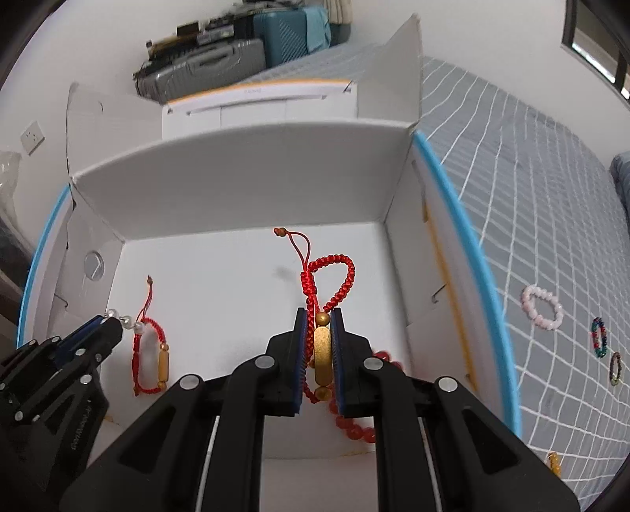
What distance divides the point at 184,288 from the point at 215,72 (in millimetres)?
743

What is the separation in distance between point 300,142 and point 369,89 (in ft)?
0.636

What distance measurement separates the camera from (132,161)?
0.147 meters

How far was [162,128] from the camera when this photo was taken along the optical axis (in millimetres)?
319

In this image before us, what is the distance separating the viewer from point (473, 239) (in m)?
0.108

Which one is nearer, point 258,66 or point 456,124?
point 456,124

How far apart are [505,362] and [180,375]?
23.4cm

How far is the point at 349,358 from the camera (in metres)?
0.080

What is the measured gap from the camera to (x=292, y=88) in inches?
12.72

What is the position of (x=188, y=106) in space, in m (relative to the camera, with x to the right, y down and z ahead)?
(-0.229, -0.258, 0.311)

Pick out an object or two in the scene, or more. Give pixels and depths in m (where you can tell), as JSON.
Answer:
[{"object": "white cardboard box", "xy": [244, 166], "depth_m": 0.177}, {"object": "limp red braided cord bracelet", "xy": [330, 276]}]

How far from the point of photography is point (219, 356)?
0.182 meters

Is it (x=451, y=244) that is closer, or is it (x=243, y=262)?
(x=451, y=244)

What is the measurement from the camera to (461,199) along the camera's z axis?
0.297 meters

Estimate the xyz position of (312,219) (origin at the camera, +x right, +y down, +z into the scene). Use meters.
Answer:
(-0.009, -0.037, 0.243)

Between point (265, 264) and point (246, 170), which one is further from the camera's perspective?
point (265, 264)

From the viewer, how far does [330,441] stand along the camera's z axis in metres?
0.150

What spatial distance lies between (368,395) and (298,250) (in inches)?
6.48
